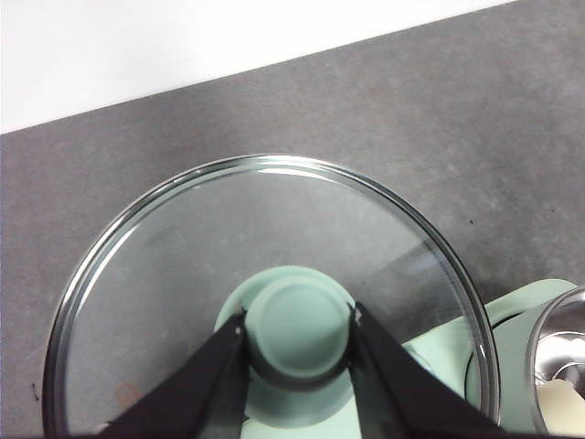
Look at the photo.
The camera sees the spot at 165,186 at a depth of 161 mm.
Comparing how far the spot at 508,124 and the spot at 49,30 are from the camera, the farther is the spot at 508,124.
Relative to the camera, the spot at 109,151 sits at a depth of 456 mm.
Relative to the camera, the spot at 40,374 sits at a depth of 357 mm.
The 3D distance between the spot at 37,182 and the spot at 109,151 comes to 77 mm.
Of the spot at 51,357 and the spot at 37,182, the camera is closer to the spot at 51,357.
